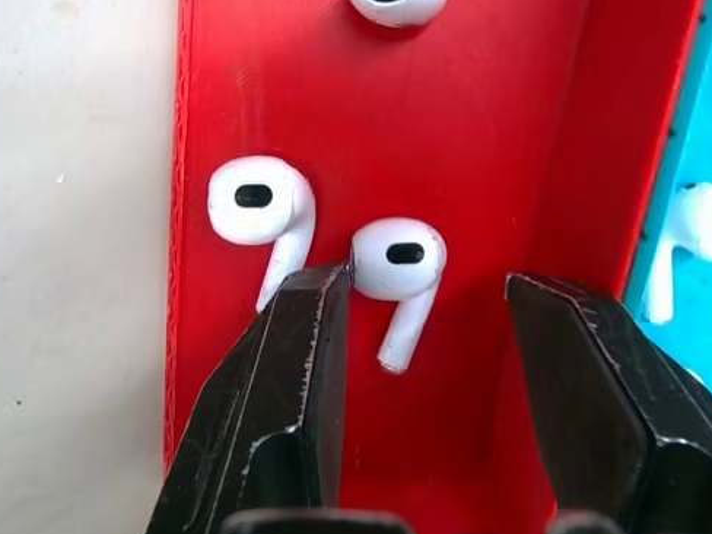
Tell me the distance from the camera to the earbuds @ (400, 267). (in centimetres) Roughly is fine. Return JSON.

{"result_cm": 10}

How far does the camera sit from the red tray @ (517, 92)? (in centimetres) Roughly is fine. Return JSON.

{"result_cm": 10}

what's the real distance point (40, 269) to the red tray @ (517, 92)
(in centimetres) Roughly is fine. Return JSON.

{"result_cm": 9}

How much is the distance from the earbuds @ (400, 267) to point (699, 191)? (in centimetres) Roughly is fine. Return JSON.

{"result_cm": 6}

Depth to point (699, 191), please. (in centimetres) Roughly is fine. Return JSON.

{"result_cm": 11}

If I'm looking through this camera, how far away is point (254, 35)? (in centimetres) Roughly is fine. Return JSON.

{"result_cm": 10}

